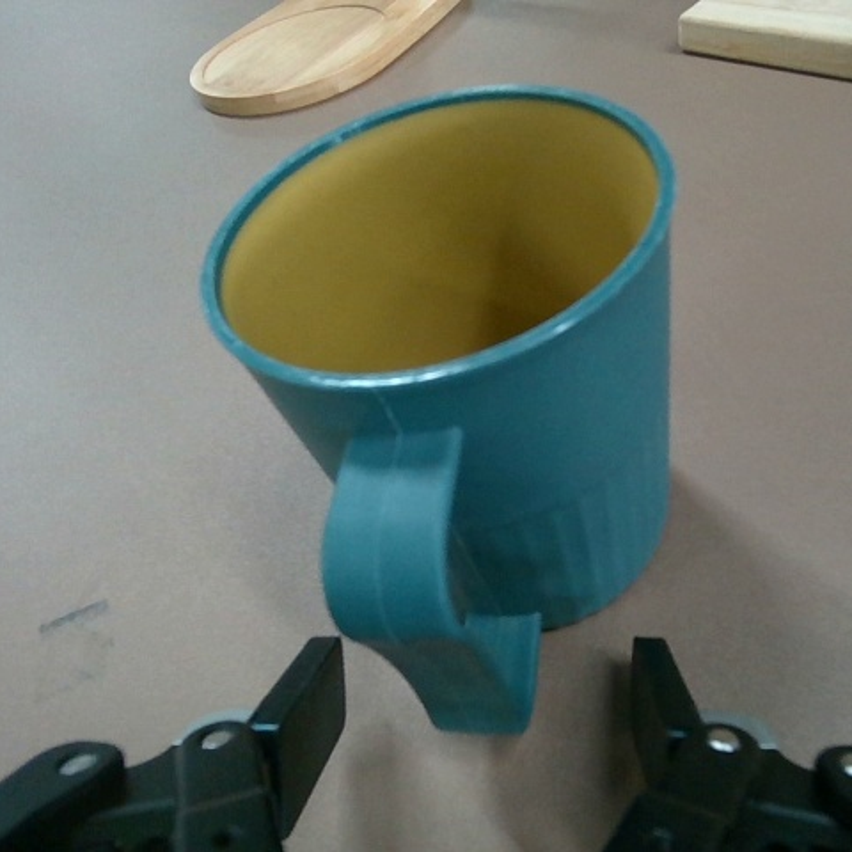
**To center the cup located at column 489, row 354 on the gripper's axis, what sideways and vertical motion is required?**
Right: 0.5cm and up: 7.9cm.

